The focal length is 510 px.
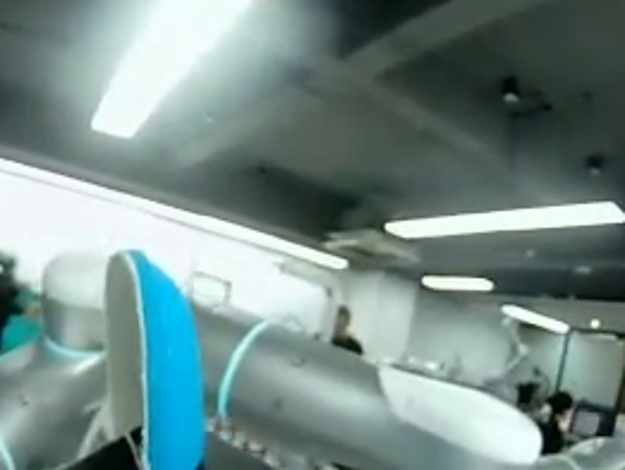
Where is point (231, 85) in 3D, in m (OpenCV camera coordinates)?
(-0.569, -1.118, 3.641)

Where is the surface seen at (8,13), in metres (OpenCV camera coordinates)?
(-2.013, -1.611, 2.831)

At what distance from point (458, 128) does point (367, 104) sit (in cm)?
73.8

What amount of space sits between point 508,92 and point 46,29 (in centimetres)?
322.1

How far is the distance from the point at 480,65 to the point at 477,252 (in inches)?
130.22

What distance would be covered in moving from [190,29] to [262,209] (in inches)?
134.07

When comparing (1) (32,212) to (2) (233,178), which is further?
(2) (233,178)

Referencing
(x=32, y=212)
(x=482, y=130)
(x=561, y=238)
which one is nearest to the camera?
(x=482, y=130)

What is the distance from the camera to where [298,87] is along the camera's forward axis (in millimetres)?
3239

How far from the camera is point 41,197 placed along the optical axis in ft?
15.198

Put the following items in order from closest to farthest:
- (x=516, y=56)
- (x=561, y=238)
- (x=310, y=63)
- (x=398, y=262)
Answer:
1. (x=516, y=56)
2. (x=310, y=63)
3. (x=561, y=238)
4. (x=398, y=262)

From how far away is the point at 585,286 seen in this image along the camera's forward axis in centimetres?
618.5

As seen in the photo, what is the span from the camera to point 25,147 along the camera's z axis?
4485 millimetres

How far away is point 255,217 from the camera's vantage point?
531.0 centimetres

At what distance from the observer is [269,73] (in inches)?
134.75

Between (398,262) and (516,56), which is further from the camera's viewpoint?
(398,262)

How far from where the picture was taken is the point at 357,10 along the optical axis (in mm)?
2683

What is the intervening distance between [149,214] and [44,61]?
6.773ft

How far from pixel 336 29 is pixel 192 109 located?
1685 millimetres

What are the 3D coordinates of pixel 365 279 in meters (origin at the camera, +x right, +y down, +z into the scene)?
(0.622, 0.503, 5.873)

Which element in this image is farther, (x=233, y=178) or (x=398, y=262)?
(x=398, y=262)

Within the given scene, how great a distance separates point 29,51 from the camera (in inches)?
130.24

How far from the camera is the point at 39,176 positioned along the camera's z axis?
4593 mm
